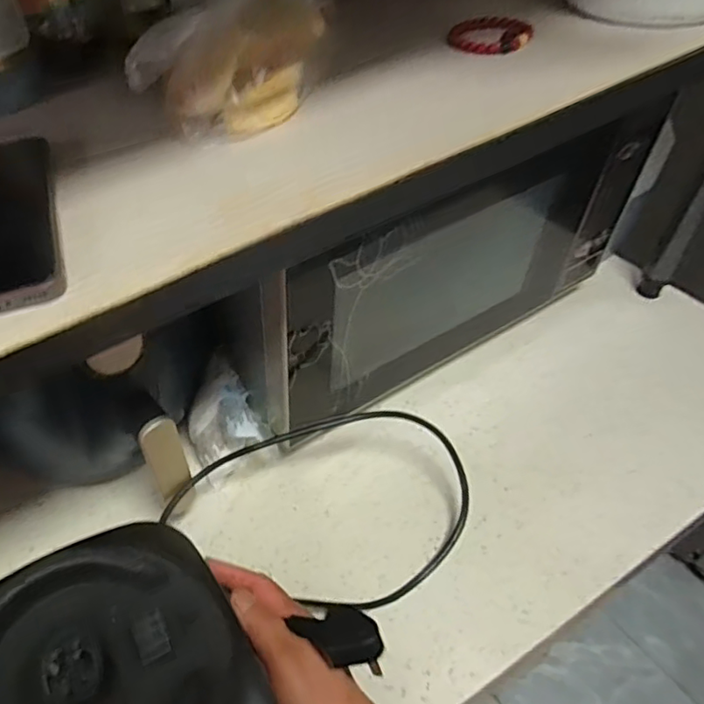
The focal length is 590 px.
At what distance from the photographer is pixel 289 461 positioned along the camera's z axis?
61.4 centimetres

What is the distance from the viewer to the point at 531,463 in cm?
64.6

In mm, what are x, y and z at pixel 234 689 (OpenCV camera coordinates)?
(-62, 174, 295)

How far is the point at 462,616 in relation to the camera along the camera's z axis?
523 millimetres

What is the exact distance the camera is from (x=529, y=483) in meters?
0.630

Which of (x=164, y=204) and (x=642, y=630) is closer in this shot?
(x=164, y=204)

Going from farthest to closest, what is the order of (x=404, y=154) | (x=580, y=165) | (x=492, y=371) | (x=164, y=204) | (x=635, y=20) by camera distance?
(x=492, y=371)
(x=580, y=165)
(x=635, y=20)
(x=404, y=154)
(x=164, y=204)

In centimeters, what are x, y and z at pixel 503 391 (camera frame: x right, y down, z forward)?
(15.4, 4.5, 69.7)

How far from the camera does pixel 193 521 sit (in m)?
0.551

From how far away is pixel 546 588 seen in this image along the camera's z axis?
0.554 metres

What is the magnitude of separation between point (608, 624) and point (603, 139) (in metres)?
1.043

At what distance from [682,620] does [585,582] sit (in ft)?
2.983

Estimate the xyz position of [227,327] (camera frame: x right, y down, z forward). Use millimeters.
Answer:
(-131, -24, 587)

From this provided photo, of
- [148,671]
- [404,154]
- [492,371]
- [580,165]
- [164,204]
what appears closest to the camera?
[148,671]

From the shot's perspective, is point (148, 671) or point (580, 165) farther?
point (580, 165)

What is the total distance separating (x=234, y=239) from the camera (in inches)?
12.69

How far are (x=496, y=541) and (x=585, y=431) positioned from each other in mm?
173

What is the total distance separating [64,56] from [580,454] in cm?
61.2

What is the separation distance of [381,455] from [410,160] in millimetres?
334

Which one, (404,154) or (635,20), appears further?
(635,20)

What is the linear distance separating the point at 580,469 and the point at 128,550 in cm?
47.6

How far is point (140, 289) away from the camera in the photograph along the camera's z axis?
11.46 inches

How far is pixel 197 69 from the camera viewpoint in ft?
1.243
